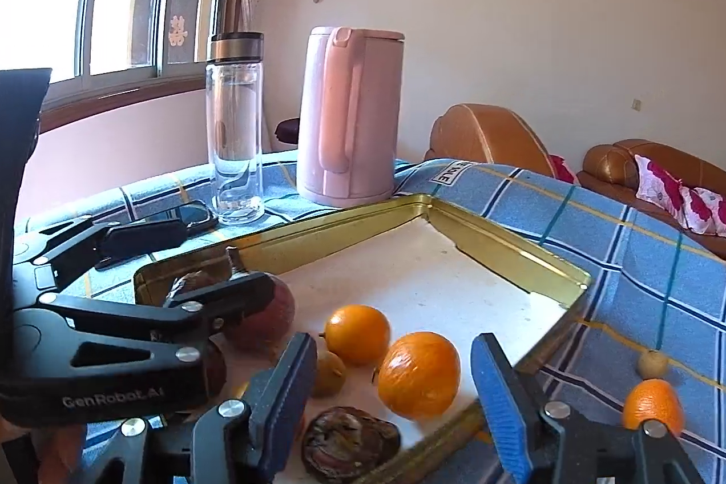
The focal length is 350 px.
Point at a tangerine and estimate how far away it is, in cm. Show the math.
Pixel: (357, 331)
Endpoints: (323, 335), (390, 335)
Size in pixels = 390 - 323 = 67 px
True size ≈ 4.0 cm
Distance = focal length * true size / size in pixels = 350 * 4.0 / 67 = 20.9 cm
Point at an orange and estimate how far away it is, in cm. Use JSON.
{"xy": [420, 368], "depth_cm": 14.9}
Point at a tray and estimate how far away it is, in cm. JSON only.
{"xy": [465, 278], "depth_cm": 30.6}
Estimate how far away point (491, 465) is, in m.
0.156
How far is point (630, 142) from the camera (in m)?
2.178
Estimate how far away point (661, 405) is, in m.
0.145
